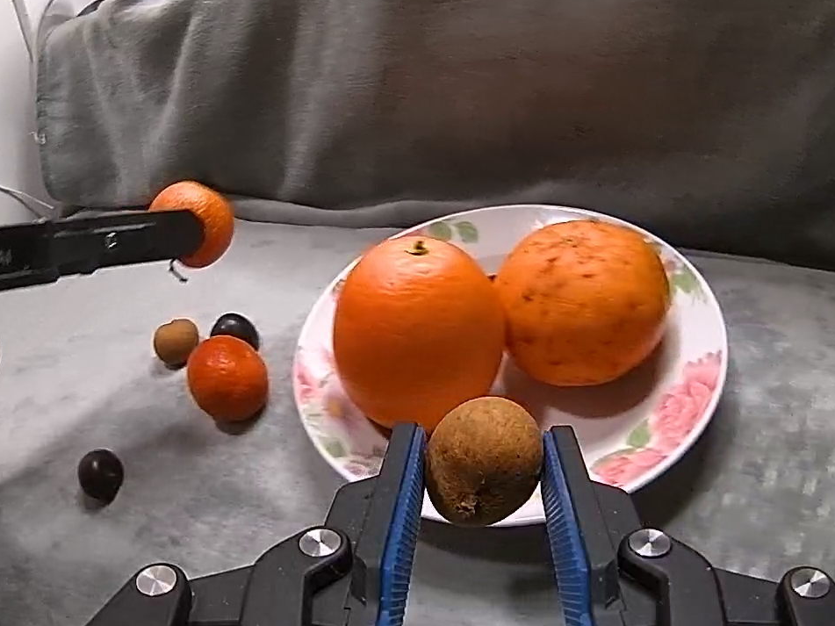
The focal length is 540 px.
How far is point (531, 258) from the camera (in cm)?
20.6
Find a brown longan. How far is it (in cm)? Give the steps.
Pixel: (482, 472)
Opposite edges: (426, 461), (542, 461)
Span in pixels = 542 - 426 = 116 px
True span ≈ 2.4 cm
Distance = focal length × true span / span in pixels = 540 × 2.4 / 116 = 11.2 cm
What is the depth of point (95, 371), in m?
0.271
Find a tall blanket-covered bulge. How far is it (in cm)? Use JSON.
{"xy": [561, 56], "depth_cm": 24.8}
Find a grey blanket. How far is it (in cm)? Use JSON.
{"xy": [824, 435], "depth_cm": 18.5}
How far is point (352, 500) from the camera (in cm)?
9.3
